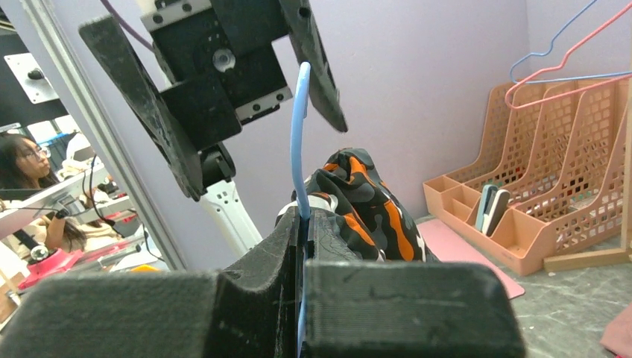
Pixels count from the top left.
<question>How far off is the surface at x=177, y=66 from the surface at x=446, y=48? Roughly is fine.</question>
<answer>734 millimetres</answer>
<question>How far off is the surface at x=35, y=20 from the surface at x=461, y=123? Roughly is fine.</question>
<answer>950 millimetres</answer>
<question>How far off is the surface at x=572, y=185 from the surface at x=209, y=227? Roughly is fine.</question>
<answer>824 millimetres</answer>
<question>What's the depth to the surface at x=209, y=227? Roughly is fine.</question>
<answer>796 millimetres</answer>
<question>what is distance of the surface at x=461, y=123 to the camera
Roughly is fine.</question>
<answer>852 millimetres</answer>
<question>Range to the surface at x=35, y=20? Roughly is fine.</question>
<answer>595 millimetres</answer>
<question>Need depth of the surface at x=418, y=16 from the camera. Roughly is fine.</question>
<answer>753 millimetres</answer>
